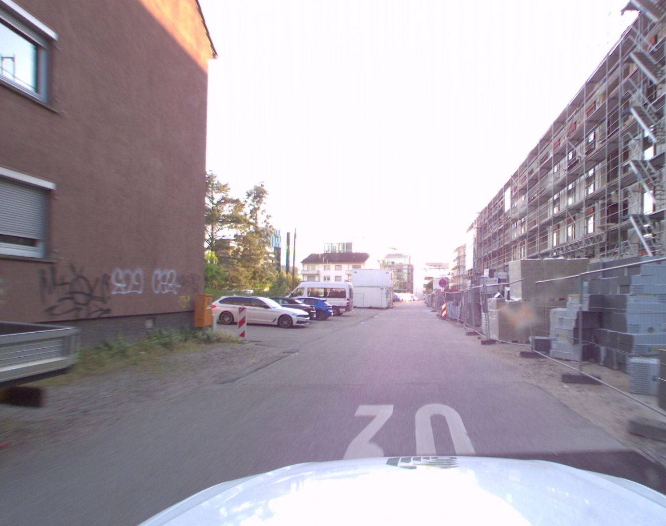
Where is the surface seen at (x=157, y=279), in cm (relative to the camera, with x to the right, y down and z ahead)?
(-442, 49, 1248)

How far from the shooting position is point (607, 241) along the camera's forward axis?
17665mm

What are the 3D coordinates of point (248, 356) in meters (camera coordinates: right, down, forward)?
(-2.06, 2.41, 11.65)

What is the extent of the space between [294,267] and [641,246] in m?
29.4

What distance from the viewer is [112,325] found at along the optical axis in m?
10.8

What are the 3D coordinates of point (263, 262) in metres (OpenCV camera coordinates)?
(-9.93, 0.18, 69.62)

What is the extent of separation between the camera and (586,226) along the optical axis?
22.7 meters

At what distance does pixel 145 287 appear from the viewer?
12.0m

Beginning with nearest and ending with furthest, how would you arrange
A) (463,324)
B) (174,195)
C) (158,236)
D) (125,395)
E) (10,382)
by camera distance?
(10,382) < (125,395) < (158,236) < (174,195) < (463,324)

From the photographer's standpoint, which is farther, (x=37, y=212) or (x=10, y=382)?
(x=37, y=212)

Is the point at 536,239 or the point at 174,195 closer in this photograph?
the point at 174,195

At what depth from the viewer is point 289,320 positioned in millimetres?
21980

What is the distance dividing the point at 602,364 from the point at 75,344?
31.5 feet

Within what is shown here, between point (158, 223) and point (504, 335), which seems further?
point (504, 335)

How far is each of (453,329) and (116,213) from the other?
46.7 ft

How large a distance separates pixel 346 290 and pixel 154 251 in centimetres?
2201

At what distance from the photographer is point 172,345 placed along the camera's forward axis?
39.9 ft

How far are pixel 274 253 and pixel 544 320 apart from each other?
60.5 m

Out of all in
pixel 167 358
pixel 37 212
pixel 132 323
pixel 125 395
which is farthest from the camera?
pixel 132 323

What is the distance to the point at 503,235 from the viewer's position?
1869 inches

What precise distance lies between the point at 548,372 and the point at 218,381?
21.1 ft

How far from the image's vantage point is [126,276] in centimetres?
1126

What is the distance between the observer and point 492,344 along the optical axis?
13.2 metres
